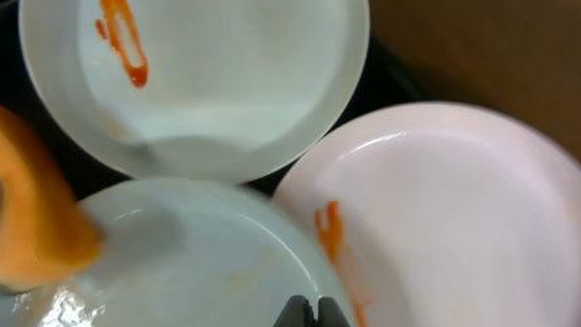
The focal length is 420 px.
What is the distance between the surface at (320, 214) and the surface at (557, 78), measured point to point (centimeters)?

Approximately 19.2 cm

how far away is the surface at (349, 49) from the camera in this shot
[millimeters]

Approximately 240 mm

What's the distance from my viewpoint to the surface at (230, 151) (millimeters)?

Approximately 247 mm

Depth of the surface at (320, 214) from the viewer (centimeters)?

Approximately 24.2 cm

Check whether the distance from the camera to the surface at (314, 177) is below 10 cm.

No

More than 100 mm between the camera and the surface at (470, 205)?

Yes

